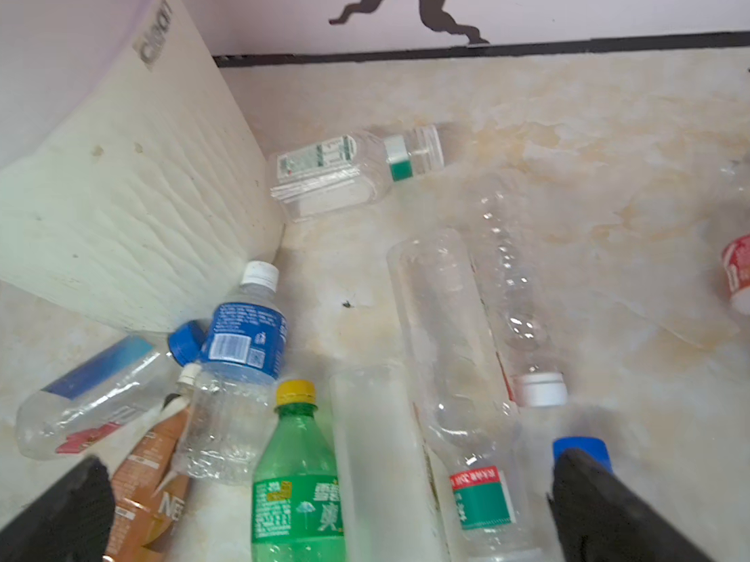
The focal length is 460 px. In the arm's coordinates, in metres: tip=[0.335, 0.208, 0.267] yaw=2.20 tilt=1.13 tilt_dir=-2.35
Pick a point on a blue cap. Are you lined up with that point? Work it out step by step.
Blue cap: at (188, 336)
Spot straight below the gripper: (453, 541)
Offset right in the image ≈ -0.197 m
Offset up in the image ≈ 0.141 m
Image right, in the arm's axes = (cos(yaw), sin(yaw)) = (cos(2.20), sin(2.20)) = (-0.589, 0.808)
Image up, in the arm's axes = (-sin(yaw), cos(yaw)) = (-0.808, -0.589)
Move = offset right × image right + offset up × image up = -0.197 × (-0.589, 0.808) + 0.141 × (-0.808, -0.589) = (0.002, -0.242) m
Target = tip + move = (0.335, 0.208) + (0.002, -0.242) = (0.337, -0.034) m
Length of the move = √(0.002² + (-0.242)²) = 0.242 m
Lined up (within 0.02 m)? 0.242 ≥ 0.02, so no
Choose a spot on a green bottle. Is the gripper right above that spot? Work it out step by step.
Green bottle: at (297, 526)
Spot straight below the gripper: (453, 541)
Offset right in the image ≈ -0.086 m
Offset up in the image ≈ 0.007 m
Image right, in the arm's axes = (cos(yaw), sin(yaw)) = (cos(2.20), sin(2.20)) = (-0.589, 0.808)
Image up, in the arm's axes = (-sin(yaw), cos(yaw)) = (-0.808, -0.589)
Move = offset right × image right + offset up × image up = -0.086 × (-0.589, 0.808) + 0.007 × (-0.808, -0.589) = (0.045, -0.074) m
Target = tip + move = (0.335, 0.208) + (0.045, -0.074) = (0.380, 0.134) m
Length of the move = √(0.045² + (-0.074)²) = 0.087 m
Lined up (within 0.02 m)? 0.087 ≥ 0.02, so no
